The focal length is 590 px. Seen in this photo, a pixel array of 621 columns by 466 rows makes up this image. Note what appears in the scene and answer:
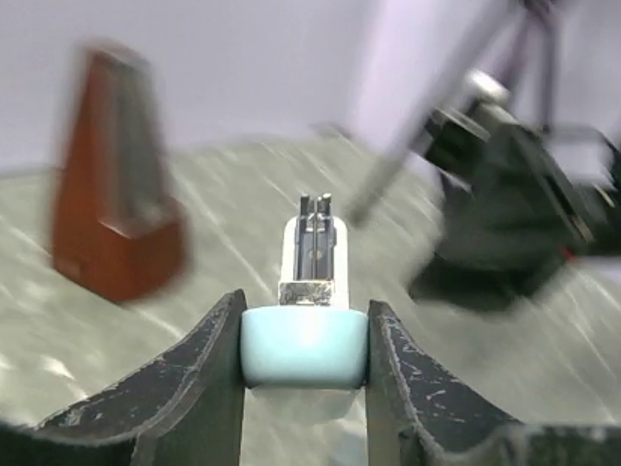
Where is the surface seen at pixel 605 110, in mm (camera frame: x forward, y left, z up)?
(721, -369, 154)

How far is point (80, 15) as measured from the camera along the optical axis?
65.2cm

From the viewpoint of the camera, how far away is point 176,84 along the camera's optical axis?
77.6 centimetres

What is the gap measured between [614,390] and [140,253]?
0.449 m

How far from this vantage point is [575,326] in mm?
620

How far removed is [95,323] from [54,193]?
0.117m

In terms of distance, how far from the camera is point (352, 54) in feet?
3.161

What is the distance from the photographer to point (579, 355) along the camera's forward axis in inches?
22.73

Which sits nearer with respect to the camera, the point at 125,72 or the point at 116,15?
the point at 125,72

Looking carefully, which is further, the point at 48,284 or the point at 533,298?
the point at 48,284

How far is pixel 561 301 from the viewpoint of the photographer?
2.176 ft

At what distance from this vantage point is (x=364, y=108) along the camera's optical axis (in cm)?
100.6

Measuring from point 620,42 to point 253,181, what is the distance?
484 millimetres

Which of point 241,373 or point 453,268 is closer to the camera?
point 241,373

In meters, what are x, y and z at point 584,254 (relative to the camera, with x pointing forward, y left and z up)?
(0.338, -0.161, -0.013)

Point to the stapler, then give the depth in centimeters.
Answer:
[312, 262], 13.9 centimeters

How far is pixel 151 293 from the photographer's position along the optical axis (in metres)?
0.520

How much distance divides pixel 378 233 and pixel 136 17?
15.02 inches
